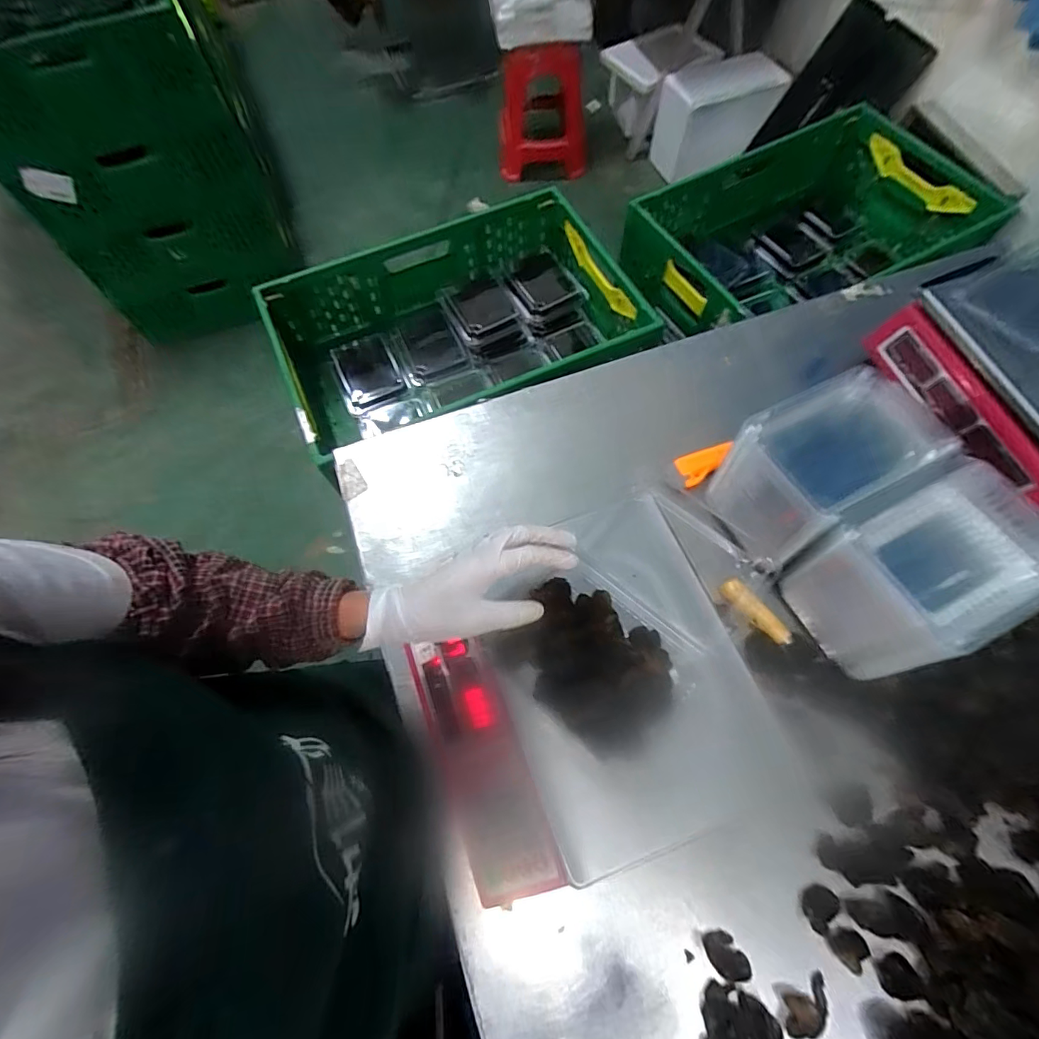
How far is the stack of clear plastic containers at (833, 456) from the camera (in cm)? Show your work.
Edges: (727, 528), (914, 398)
Real span: about 25.8 cm
Apparent span = sqrt((914 - 727)^2 + (528 - 398)^2) = 228 px
Focal length: about 500 px
Depth = focal length * real span / apparent span = 500 * 25.8 / 228 = 56.6 cm
